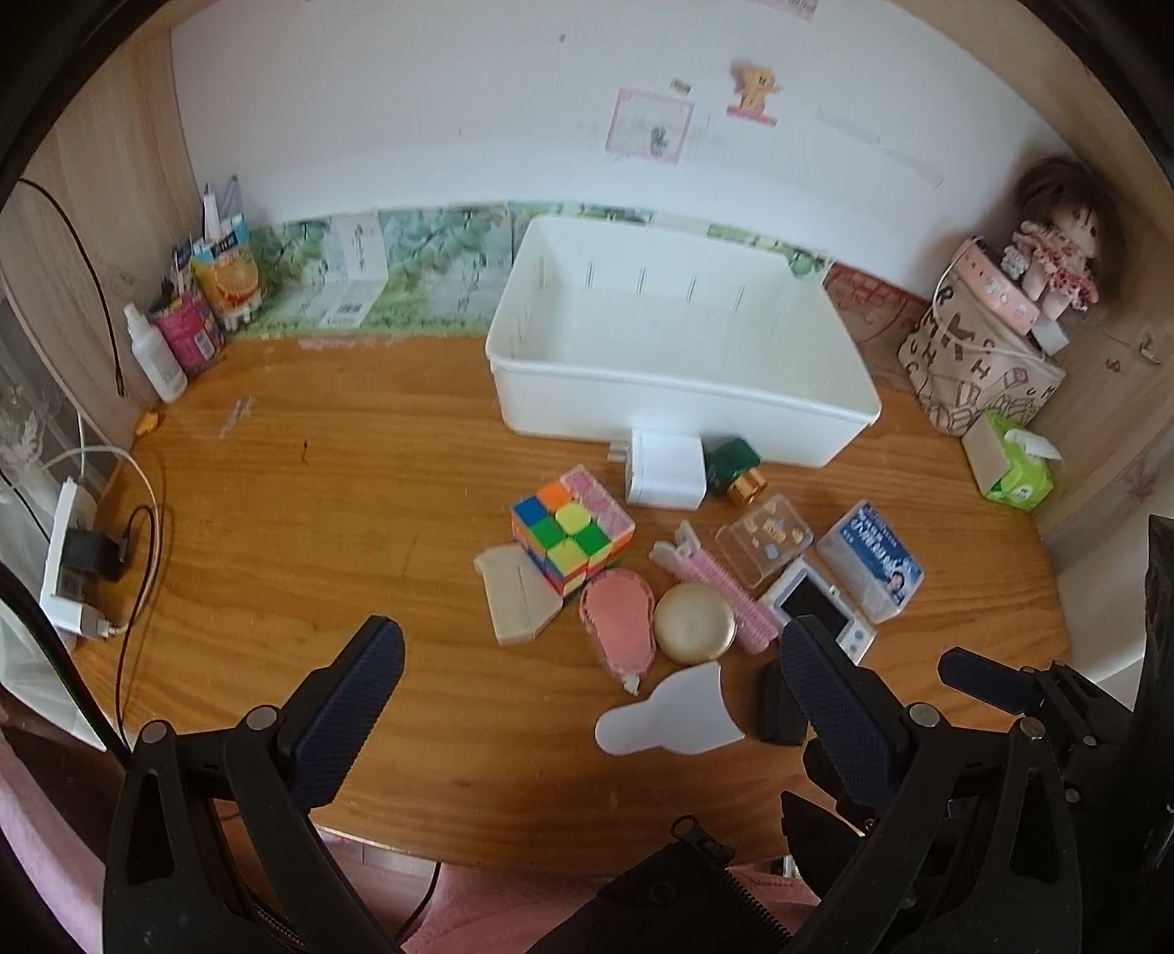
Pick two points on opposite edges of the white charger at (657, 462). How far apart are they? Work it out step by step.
Physical size ~ 5.6 cm
Edges: (653, 506), (661, 433)
Apparent size = sqrt((661 - 653)**2 + (506 - 433)**2) = 73 px
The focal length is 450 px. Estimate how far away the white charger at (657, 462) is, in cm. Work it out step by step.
Distance from the camera = focal length * physical size / apparent size = 450 * 5.6 / 73 = 34.5 cm
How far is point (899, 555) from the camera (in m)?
0.301
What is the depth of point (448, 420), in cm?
36.6
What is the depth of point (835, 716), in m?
0.075
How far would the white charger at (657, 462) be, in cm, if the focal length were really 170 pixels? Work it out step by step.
Distance from the camera = focal length * physical size / apparent size = 170 * 5.6 / 73 = 13.0 cm
